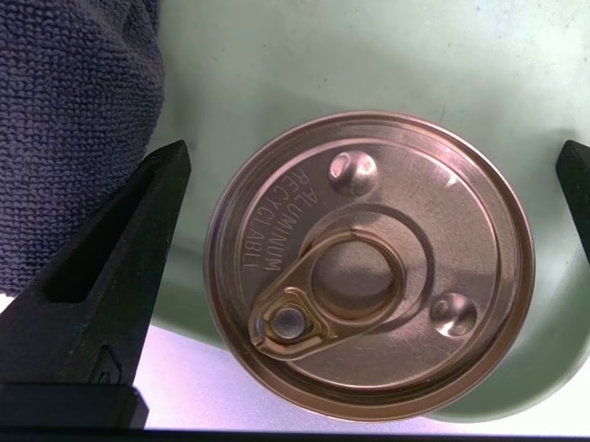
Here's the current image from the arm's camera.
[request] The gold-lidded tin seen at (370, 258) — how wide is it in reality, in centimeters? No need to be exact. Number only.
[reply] 7
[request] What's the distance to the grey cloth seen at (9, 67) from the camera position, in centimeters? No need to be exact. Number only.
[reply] 8
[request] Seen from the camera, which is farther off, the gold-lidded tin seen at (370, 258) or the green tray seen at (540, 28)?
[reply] green tray
